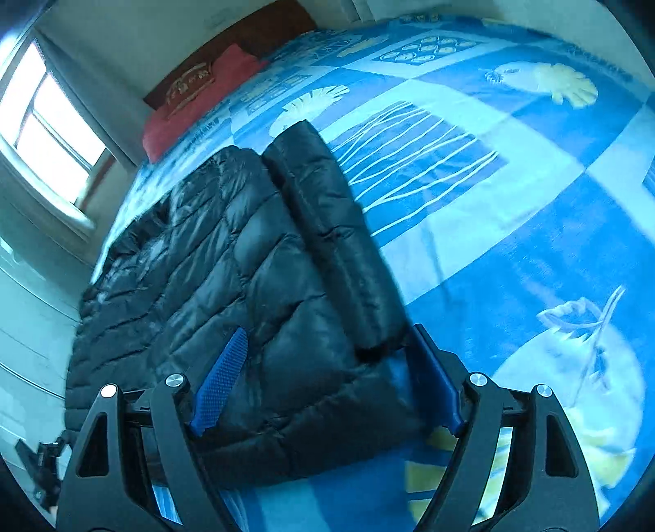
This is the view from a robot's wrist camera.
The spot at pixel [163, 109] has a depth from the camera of 0.960 meters.
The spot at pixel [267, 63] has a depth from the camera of 0.937 meters.
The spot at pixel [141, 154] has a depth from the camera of 1.226 meters.
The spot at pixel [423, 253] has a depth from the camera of 0.132 meters.
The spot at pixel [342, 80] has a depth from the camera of 0.328 meters.
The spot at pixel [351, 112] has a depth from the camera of 0.250 meters.
